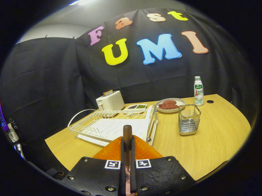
Estimate the camera's range to the dish rack at <114, 126>. Use millimetres. No need to be exact. Number only.
424
What's the depth to the dark-handled spoon at <127, 136>, in millimetres? No need to be exact. Number only.
118
Find the distance between the orange plate at <111, 151> and the camera. Use millimetres. No need to be exact. Number only.
88
Give me the depth of pixel <146, 69>. Use millimetres. No need to be exact. Number only.
713
Could you check if pixel <109, 122> is closer to the camera than 700 millimeters? True or false?
True
